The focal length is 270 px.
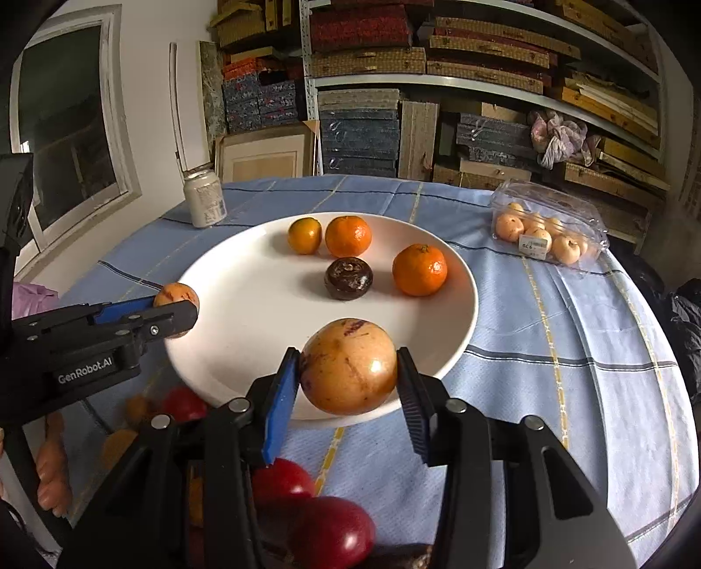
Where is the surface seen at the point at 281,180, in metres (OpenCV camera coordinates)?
(-0.146, -0.242, 0.561)

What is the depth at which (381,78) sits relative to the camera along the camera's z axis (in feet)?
2.991

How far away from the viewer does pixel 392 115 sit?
1034 mm

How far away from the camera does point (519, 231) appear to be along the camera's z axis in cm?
29.7

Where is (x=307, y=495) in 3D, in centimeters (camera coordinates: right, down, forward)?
(-1.9, 10.0, 10.1)

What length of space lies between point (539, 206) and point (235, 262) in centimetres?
39.4

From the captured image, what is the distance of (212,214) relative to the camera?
389mm

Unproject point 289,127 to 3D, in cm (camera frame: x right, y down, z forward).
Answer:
(-28.3, -80.1, 114.3)

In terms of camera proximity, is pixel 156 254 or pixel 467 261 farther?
pixel 156 254

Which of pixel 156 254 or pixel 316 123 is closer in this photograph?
pixel 156 254

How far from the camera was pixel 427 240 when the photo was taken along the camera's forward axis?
258 millimetres

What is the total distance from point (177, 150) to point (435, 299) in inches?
60.15

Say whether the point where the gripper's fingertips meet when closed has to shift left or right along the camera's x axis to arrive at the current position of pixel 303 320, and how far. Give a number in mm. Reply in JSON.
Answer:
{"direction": "left", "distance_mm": 36}

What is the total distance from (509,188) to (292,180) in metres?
0.438

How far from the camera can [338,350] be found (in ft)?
0.332

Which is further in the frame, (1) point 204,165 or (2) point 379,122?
(1) point 204,165

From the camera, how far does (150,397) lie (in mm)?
159

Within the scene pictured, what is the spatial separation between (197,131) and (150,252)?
1.289 m

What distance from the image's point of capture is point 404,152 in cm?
113.3

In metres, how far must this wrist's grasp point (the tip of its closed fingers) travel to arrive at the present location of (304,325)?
0.089

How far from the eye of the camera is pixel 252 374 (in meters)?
0.172

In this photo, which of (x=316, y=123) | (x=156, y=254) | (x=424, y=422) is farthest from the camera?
(x=316, y=123)

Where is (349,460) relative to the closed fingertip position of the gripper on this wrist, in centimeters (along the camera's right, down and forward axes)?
(0.1, 6.2, 0.2)

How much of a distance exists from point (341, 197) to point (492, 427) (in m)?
0.440

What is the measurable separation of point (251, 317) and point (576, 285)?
0.358 m

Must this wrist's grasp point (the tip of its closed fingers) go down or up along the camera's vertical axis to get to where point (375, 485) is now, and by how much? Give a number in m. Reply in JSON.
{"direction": "down", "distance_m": 0.071}

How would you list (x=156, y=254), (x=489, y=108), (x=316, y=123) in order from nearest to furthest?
(x=156, y=254) → (x=489, y=108) → (x=316, y=123)
